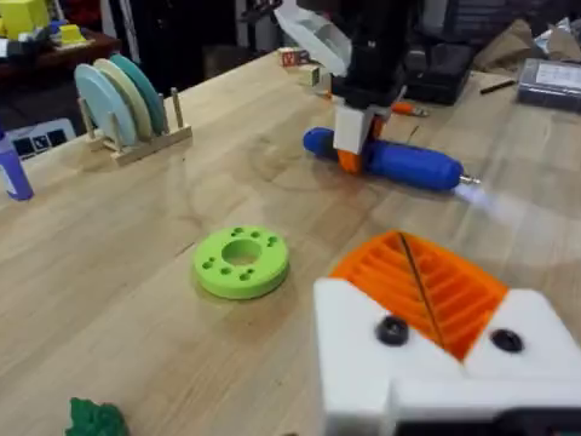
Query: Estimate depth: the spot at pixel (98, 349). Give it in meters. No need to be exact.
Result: 0.35 meters
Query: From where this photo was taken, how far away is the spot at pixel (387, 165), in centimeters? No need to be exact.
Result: 53 centimeters
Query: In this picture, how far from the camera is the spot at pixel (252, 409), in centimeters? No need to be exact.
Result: 31 centimeters
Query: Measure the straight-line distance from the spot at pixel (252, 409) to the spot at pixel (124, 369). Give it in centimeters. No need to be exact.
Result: 11 centimeters
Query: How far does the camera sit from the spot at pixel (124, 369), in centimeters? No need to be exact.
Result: 34 centimeters
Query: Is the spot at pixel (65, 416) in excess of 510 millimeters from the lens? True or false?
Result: False
